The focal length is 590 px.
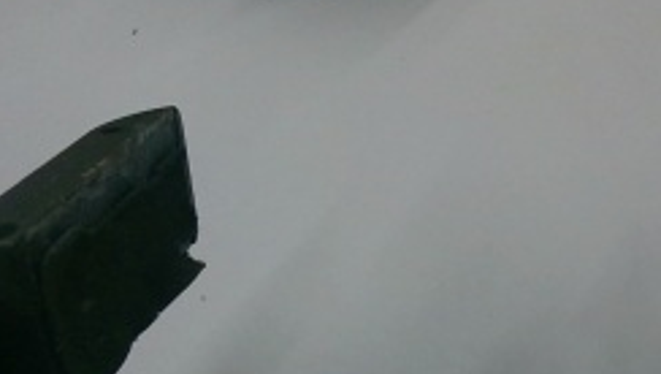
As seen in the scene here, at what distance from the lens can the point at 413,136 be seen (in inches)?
7.86

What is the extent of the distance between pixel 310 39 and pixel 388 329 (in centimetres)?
15.1

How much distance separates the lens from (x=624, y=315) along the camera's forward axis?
0.443ft

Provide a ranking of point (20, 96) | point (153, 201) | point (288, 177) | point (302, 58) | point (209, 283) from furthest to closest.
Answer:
point (20, 96) → point (302, 58) → point (288, 177) → point (209, 283) → point (153, 201)

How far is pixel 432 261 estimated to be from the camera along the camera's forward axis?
162 millimetres

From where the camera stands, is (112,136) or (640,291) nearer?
(112,136)

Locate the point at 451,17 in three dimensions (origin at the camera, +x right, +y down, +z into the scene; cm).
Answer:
(5.2, -7.3, 24.6)

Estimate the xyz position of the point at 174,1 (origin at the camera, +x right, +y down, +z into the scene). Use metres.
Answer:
(-0.081, -0.098, 0.318)

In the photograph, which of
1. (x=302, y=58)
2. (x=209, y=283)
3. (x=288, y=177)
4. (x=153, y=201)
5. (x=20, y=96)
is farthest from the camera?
(x=20, y=96)

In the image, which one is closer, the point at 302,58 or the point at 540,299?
the point at 540,299

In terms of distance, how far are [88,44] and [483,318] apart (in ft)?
0.805

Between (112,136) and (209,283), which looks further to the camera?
(209,283)

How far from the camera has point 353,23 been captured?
261mm

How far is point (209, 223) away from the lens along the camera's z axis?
195 mm

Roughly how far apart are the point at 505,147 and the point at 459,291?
0.186 feet

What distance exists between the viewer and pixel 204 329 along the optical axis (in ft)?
0.546

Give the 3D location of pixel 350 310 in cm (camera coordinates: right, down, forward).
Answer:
(0.6, 3.2, 15.8)

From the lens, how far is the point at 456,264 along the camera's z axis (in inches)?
6.25

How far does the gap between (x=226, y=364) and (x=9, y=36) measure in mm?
257

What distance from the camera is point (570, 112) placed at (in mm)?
189

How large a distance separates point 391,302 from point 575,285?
0.048 metres

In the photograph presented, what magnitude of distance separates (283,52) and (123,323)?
0.190m

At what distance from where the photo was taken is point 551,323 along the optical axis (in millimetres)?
139
